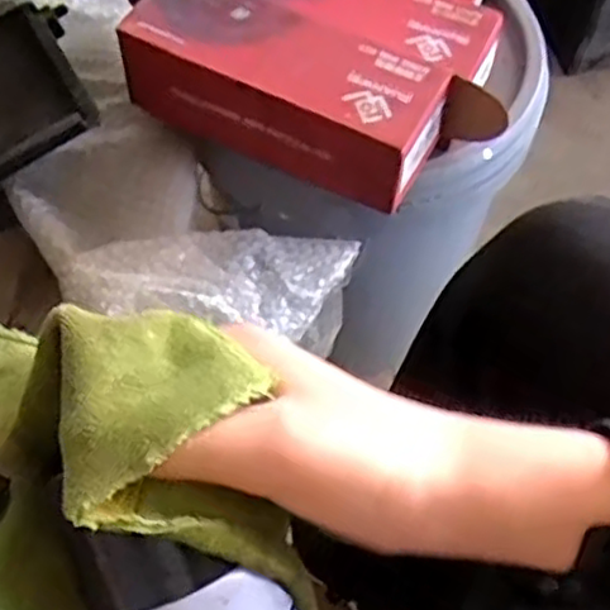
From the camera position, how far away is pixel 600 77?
3.652ft

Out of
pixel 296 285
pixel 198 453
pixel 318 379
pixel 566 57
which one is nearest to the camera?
pixel 198 453

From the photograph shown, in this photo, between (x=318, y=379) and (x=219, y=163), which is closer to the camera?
(x=318, y=379)

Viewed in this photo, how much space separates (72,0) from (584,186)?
652mm

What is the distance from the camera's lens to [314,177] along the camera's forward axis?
0.596 meters

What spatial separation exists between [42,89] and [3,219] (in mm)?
101

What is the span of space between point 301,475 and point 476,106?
1.289 ft

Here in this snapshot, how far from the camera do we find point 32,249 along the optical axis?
0.607 m

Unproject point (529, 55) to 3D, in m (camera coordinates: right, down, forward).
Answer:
(0.183, -0.204, 0.684)

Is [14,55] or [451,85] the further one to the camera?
[14,55]

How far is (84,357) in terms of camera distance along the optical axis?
0.802 feet

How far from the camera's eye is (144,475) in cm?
23.4

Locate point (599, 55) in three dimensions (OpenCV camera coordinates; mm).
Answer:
(385, -327, 1098)

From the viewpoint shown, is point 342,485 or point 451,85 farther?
point 451,85

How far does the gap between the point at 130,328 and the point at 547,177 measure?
853 mm

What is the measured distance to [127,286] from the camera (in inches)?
20.52

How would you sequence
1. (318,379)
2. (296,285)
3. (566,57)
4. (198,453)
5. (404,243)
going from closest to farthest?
1. (198,453)
2. (318,379)
3. (296,285)
4. (404,243)
5. (566,57)

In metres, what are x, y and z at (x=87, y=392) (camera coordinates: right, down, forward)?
(-0.063, 0.025, 0.240)

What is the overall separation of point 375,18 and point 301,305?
0.215m

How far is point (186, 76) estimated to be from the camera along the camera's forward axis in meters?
0.579

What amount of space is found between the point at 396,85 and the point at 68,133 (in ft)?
0.744

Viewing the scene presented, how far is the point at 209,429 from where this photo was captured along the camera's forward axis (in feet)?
0.789

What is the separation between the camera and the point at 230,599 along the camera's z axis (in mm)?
265
